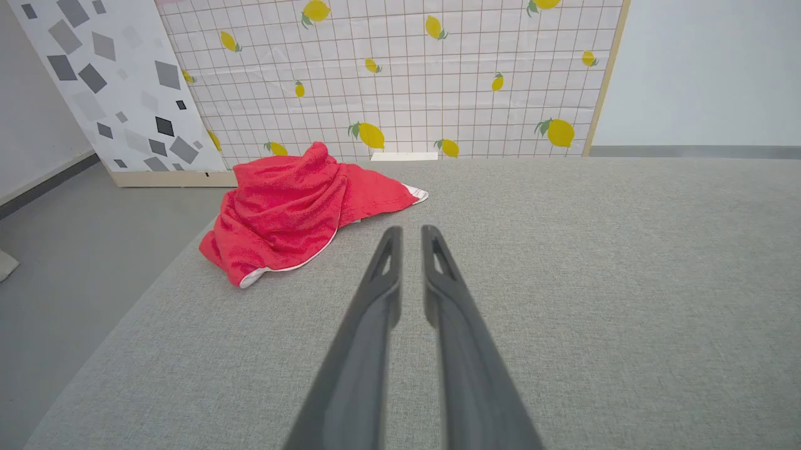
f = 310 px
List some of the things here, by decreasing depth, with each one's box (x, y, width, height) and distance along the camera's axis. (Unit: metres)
lemon print board: [160, 0, 470, 167]; 0.861 m
red cloth: [199, 142, 219, 146]; 0.308 m

